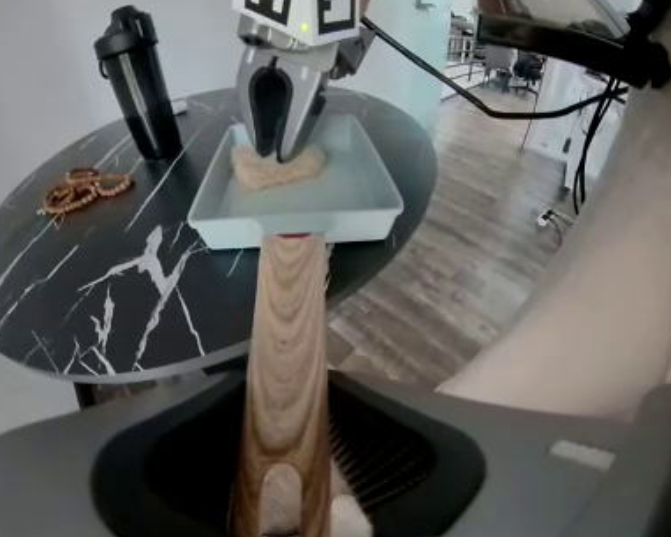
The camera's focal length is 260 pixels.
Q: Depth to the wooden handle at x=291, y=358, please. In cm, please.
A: 10.0 centimetres.
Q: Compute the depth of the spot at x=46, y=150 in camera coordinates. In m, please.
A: 0.466 metres.
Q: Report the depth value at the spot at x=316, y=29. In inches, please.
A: 5.6 inches.
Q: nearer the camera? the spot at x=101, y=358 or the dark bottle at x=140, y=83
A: The spot at x=101, y=358.
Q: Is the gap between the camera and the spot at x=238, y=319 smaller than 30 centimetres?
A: Yes.
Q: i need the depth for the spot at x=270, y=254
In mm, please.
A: 126 millimetres.
